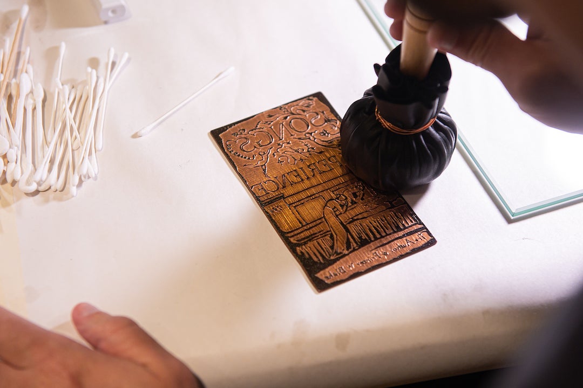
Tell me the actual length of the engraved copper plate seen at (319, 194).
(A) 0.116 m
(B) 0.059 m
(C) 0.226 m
A
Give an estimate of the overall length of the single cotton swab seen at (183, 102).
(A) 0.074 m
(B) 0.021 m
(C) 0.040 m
A
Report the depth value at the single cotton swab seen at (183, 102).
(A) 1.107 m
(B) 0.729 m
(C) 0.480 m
C
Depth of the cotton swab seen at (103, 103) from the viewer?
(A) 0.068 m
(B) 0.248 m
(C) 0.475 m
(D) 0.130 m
C
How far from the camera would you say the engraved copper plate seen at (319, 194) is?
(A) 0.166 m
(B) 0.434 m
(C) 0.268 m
B
